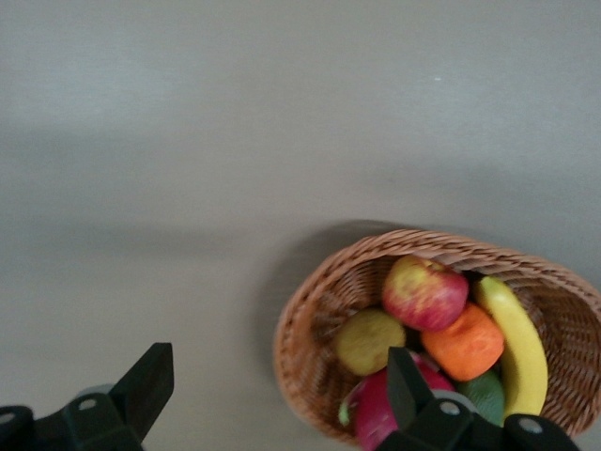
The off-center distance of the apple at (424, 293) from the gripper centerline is 116 mm right.
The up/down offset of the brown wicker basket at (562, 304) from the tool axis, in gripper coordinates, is 31 mm down.
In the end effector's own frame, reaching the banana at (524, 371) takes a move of 226 mm right, 92 mm down and 180 mm forward.
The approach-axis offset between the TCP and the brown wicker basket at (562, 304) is 197 mm.
